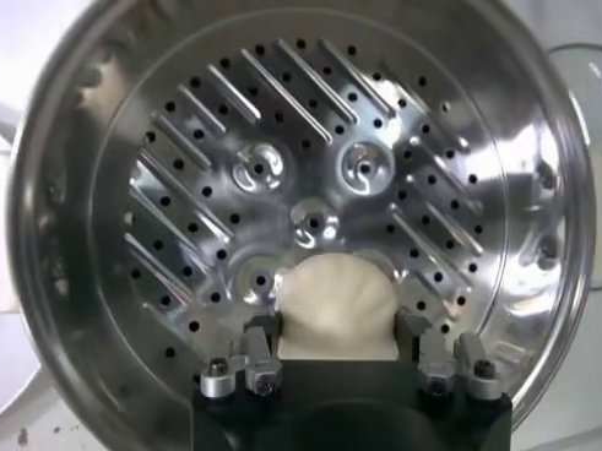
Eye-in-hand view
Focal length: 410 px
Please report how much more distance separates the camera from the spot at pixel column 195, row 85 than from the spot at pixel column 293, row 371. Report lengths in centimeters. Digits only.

10.4

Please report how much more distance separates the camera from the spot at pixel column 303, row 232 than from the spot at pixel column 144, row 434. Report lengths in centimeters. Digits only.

7.0

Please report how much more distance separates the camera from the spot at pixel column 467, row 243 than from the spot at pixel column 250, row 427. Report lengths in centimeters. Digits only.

15.7

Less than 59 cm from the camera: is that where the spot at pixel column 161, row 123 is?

Yes.

